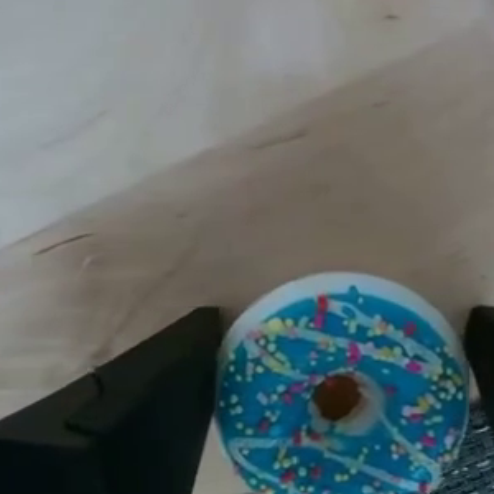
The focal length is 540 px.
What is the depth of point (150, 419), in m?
0.070
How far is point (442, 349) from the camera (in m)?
0.091
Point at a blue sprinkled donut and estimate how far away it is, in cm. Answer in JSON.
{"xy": [340, 399], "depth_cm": 9.5}
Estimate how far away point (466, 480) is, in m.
0.114
